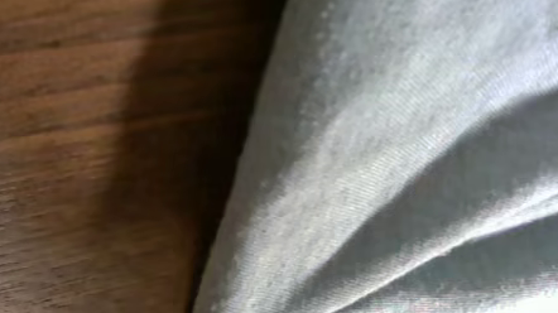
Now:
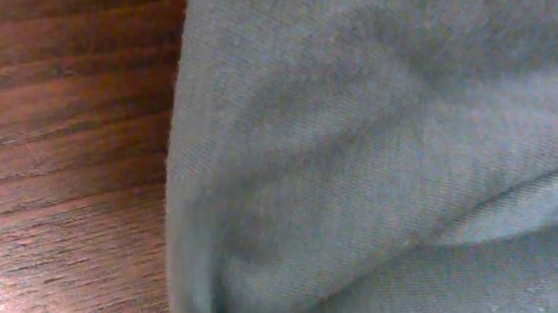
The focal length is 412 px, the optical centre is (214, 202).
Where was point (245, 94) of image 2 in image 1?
[361, 7]
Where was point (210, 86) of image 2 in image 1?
out of view
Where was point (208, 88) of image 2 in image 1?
out of view
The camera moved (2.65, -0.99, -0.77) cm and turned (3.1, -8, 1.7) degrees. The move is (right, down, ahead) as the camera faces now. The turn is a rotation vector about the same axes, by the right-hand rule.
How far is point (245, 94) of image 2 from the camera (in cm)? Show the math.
Match in image 1: (361, 7)
Lens distortion: small
Corrected for the turn = (361, 7) rotated by (-3.1, 8, -1.7) degrees = (419, 18)
Disparity in x = 419 - 245 = 174 px
Pixels from centre = 419 - 214 = 205 px
Depth = (focal length × move right - pixels from centre × move ahead) / disparity = (412 × 2.65 - 205 × (-0.77)) / 174 = (1091.8 - (-157.85)) / 174 = 1249.65 / 174 = 7.2 cm
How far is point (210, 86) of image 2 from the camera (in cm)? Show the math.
Match in image 1: out of view, so can't triangulate
Depth by eye ≈ 7.1 cm
